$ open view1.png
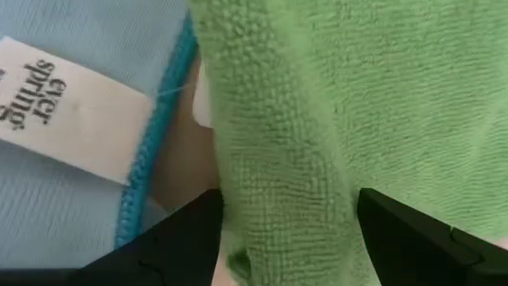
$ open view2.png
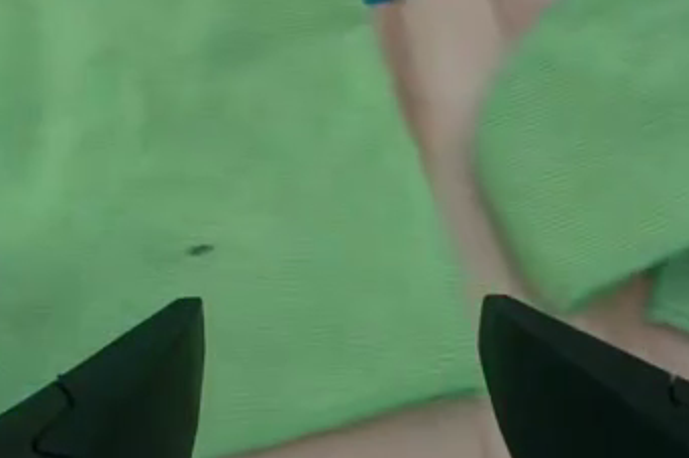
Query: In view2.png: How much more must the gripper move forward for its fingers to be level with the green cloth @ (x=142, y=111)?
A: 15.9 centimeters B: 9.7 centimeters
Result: A: 15.9 centimeters
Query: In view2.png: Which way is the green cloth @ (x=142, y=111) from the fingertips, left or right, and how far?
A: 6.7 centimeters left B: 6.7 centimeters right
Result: A: 6.7 centimeters left
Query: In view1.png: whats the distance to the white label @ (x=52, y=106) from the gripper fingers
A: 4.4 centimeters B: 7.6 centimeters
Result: B: 7.6 centimeters
